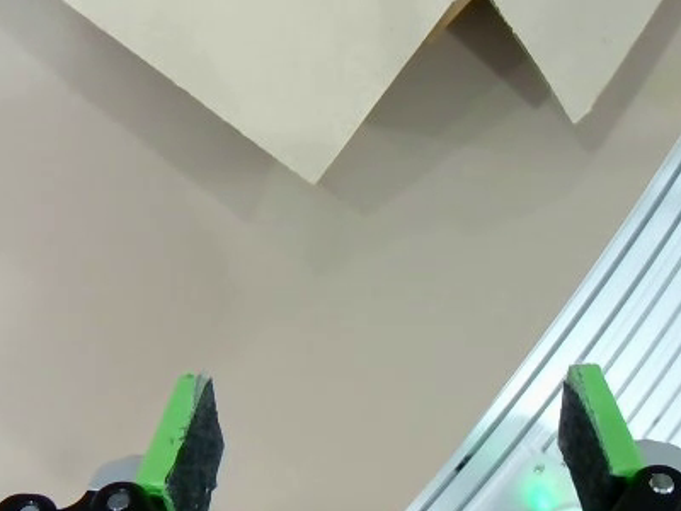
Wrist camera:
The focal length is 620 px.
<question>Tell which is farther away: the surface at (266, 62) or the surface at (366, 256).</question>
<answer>The more distant is the surface at (366, 256).</answer>
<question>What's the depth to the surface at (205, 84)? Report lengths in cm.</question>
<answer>It's about 32.8 cm away.</answer>
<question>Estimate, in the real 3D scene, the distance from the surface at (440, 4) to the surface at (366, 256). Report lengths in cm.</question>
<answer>Around 17.0 cm, point to point.</answer>
